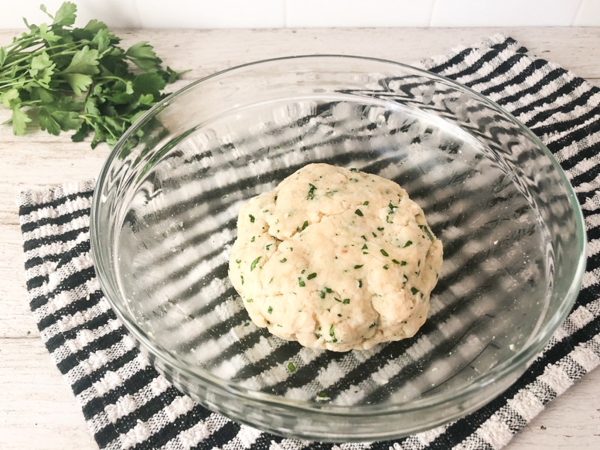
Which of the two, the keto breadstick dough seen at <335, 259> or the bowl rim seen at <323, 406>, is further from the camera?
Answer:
keto breadstick dough
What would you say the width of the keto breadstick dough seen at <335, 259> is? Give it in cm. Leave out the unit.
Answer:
11.1
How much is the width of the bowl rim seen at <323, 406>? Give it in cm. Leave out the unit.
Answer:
22.8
